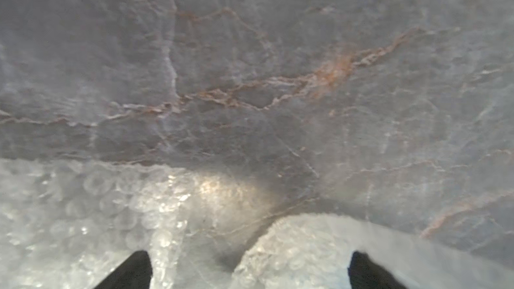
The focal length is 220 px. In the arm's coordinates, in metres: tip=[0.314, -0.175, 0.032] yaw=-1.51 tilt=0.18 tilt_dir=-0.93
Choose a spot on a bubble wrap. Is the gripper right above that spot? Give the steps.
Bubble wrap: at (34, 228)
Spot straight below the gripper: (238, 232)
Gap right in the image ~ -0.089 m
Gap up in the image ~ 0.014 m
Image right, in the arm's axes = (cos(yaw), sin(yaw)) = (cos(-1.51), sin(-1.51)) = (0.061, -0.998)
Image up, in the arm's axes = (-sin(yaw), cos(yaw)) = (0.998, 0.061)
Move = gap right * image right + gap up * image up = -0.089 * (0.061, -0.998) + 0.014 * (0.998, 0.061) = (0.009, 0.090) m
New position = tip + move = (0.314, -0.175) + (0.009, 0.090) = (0.323, -0.085) m
Length of the move = sqrt(0.009**2 + 0.090**2) = 0.090 m
Lined up (within 0.02 m)? 0.090 >= 0.02, so no
